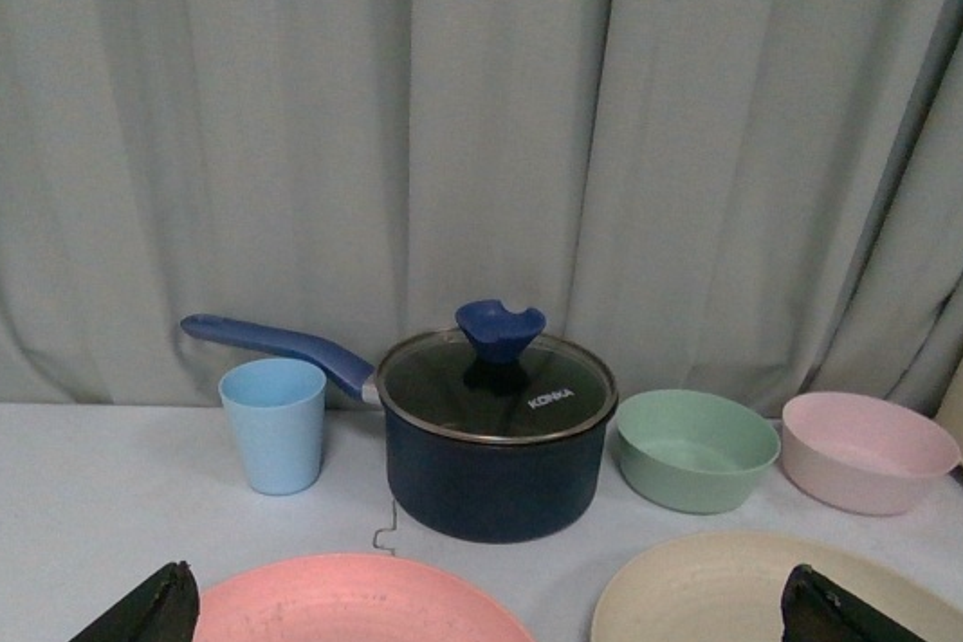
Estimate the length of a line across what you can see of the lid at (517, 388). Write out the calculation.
Real size ~ 16.7 cm
Edges: (377, 380), (616, 394)
Size in pixels = sqrt((616 - 377)**2 + (394 - 380)**2) = 239 px
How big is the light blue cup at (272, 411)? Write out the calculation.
Real size ~ 10.3 cm
Edges: (272, 359), (272, 495)
Size in pixels = 495 - 359 = 136 px
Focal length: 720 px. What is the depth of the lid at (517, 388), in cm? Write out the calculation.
Distance from the camera = focal length * real size / size in pixels = 720 * 16.7 / 239 = 50.3 cm
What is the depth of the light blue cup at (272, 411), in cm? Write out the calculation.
Distance from the camera = focal length * real size / size in pixels = 720 * 10.3 / 136 = 54.5 cm
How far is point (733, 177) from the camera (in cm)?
50.5
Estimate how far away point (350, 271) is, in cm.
55.9
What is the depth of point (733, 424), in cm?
57.8
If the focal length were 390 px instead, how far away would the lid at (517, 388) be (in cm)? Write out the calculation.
Distance from the camera = focal length * real size / size in pixels = 390 * 16.7 / 239 = 27.3 cm
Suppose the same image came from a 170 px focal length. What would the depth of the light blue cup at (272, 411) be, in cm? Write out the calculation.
Distance from the camera = focal length * real size / size in pixels = 170 * 10.3 / 136 = 12.9 cm
